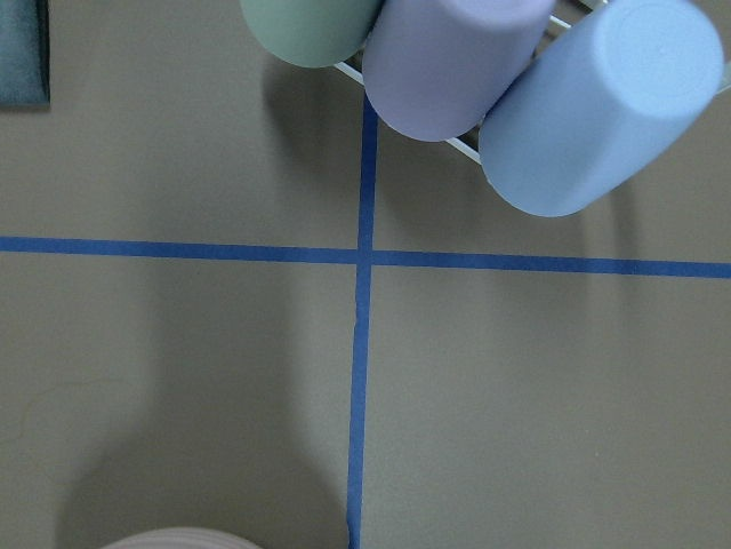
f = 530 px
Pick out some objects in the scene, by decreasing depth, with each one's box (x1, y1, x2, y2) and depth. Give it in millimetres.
dark teal cloth: [0, 0, 50, 105]; 341 mm
light green cup: [240, 0, 384, 67]; 266 mm
light blue cup: [480, 0, 724, 217]; 195 mm

